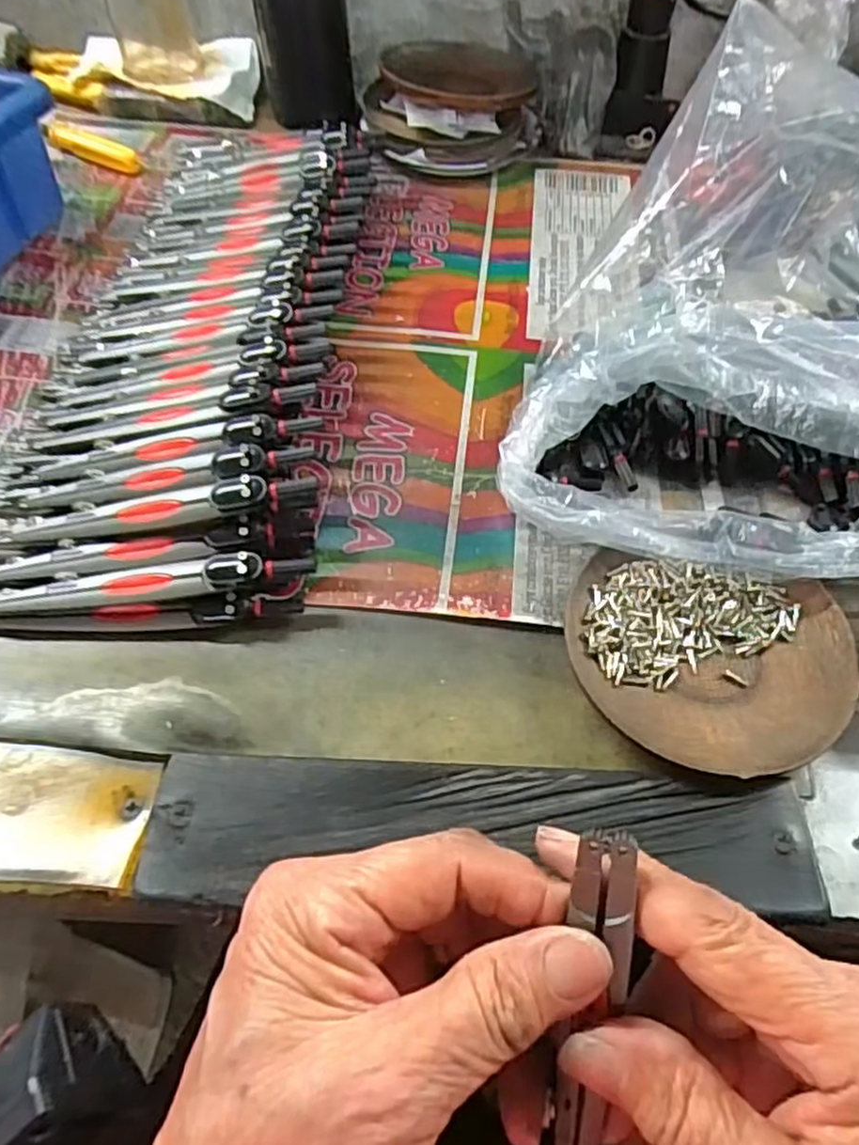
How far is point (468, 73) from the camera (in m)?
0.535
